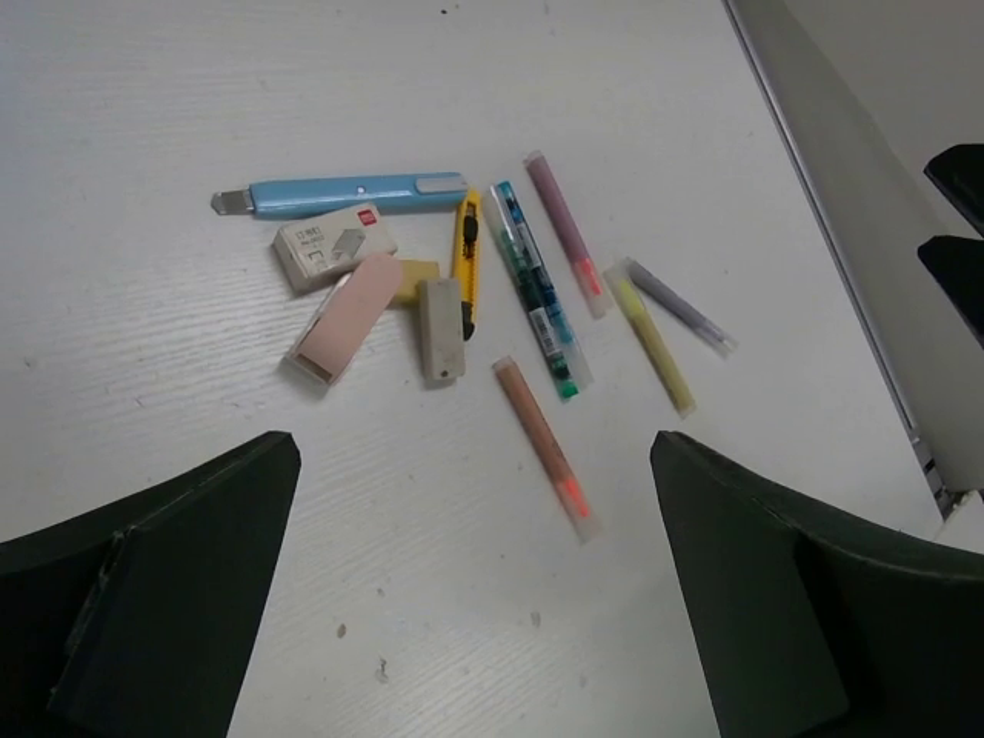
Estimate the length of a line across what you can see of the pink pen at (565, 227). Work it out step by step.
Real size ~ 11.7 cm
Edge pixels: (532, 154), (603, 312)
Apparent size = sqrt((603 - 532)**2 + (312 - 154)**2) = 173 px
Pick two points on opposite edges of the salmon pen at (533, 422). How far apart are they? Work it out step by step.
Real size ~ 11.9 cm
Edge pixels: (501, 360), (591, 535)
Apparent size = sqrt((591 - 501)**2 + (535 - 360)**2) = 197 px
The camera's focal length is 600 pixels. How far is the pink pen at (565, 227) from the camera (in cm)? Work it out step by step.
Depth = focal length * real size / apparent size = 600 * 11.7 / 173 = 40.6 cm
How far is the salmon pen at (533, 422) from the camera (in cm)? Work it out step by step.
Depth = focal length * real size / apparent size = 600 * 11.9 / 197 = 36.2 cm
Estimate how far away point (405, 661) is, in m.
0.288
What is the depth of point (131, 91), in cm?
28.8
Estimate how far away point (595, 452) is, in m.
0.380
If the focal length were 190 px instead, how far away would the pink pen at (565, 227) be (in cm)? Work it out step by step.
Depth = focal length * real size / apparent size = 190 * 11.7 / 173 = 12.8 cm
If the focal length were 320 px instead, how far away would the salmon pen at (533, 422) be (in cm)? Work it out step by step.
Depth = focal length * real size / apparent size = 320 * 11.9 / 197 = 19.3 cm
